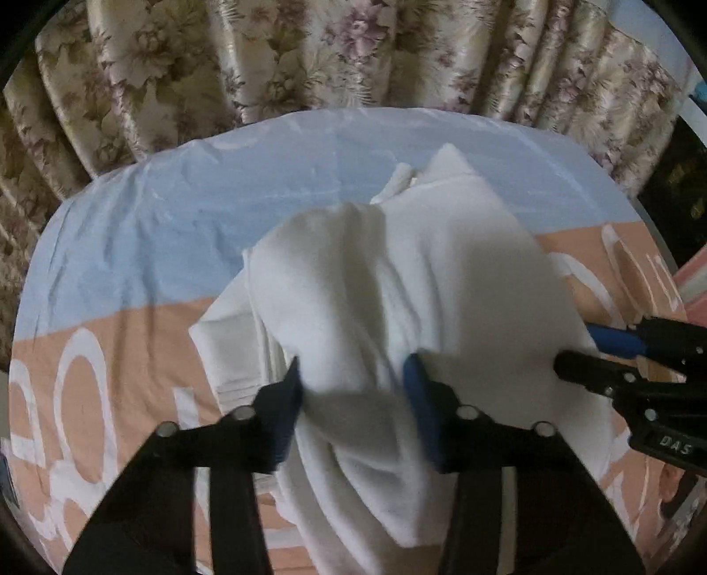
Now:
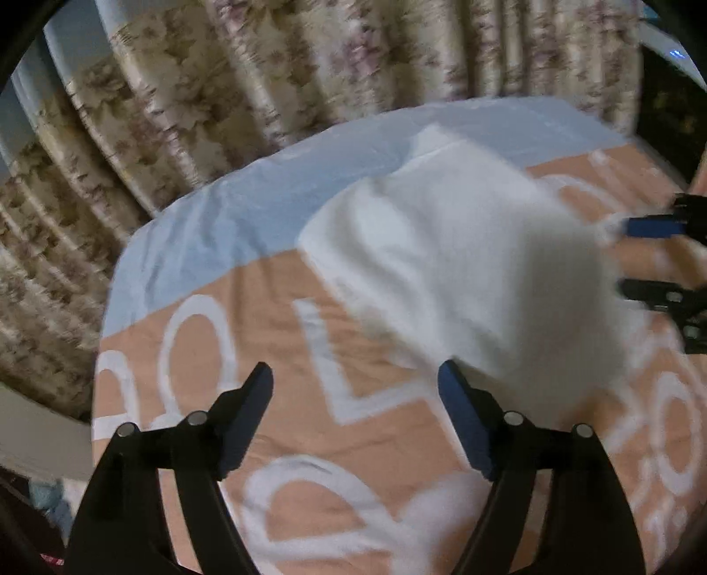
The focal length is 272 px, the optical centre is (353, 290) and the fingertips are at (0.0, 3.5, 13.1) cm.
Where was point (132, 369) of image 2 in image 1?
[35, 395]
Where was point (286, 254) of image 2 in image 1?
[175, 308]
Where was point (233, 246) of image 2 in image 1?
[125, 274]
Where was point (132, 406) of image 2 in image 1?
[38, 437]
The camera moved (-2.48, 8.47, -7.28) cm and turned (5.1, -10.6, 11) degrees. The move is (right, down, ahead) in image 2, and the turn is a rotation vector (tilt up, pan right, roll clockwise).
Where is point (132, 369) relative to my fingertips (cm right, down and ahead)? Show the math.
Match in image 1: (35, 395)
Lens distortion: too large to triangulate
Estimated depth ≈ 21.7 cm
Right of the camera ≈ -24.3 cm
Down from the camera ≈ 8.7 cm
Offset = (right, down, depth) - fingertips = (-24.3, 8.7, 21.7) - (0.0, 3.5, 13.1) = (-24.3, 5.2, 8.6) cm
Is that point where the fingertips would close? no
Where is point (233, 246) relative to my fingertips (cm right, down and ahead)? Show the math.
Match in image 1: (125, 274)
Lens distortion: too large to triangulate
Estimated depth ≈ 28.0 cm
Right of the camera ≈ -13.4 cm
Down from the camera ≈ -5.0 cm
Offset = (right, down, depth) - fingertips = (-13.4, -5.0, 28.0) - (0.0, 3.5, 13.1) = (-13.4, -8.5, 14.9) cm
Is that point where the fingertips would close? no
